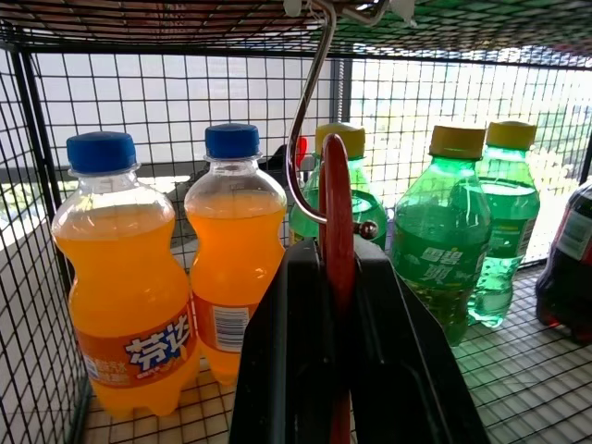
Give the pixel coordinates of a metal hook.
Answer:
(293,142)

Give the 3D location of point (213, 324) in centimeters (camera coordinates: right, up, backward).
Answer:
(-4.8, -5.9, -21.2)

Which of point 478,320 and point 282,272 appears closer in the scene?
point 282,272

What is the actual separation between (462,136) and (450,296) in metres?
0.101

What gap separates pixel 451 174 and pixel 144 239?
0.184m

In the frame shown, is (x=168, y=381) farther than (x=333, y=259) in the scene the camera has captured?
Yes

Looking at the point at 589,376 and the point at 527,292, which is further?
the point at 527,292

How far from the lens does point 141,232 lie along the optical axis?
182mm

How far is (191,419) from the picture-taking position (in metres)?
0.214

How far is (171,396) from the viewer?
21.0cm

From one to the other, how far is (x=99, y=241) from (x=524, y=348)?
30.3cm

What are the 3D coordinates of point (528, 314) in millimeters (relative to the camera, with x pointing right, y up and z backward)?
(209, -82, -323)

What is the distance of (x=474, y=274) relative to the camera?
0.233 m

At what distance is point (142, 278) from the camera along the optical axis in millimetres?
186

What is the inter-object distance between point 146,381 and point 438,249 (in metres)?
0.185

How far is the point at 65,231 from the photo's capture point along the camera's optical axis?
0.550ft

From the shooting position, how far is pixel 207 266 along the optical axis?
204mm

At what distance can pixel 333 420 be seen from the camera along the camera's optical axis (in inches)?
2.42
